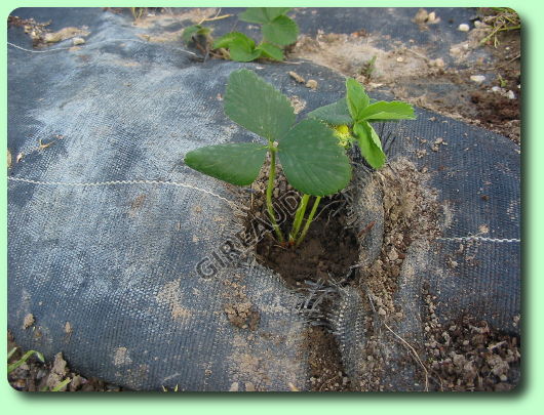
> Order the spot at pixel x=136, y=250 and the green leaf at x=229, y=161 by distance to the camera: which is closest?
Looks like the green leaf at x=229, y=161.
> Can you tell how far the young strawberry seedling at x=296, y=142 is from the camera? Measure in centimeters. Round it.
Roughly 45 cm from the viewpoint.
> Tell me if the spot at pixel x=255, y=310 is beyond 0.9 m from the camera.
nope
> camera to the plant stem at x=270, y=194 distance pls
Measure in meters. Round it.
That's 0.49 m.
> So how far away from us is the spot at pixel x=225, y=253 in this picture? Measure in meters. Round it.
The camera is 0.52 m from the spot at pixel x=225, y=253.
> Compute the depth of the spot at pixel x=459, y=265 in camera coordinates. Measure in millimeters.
About 520 mm.
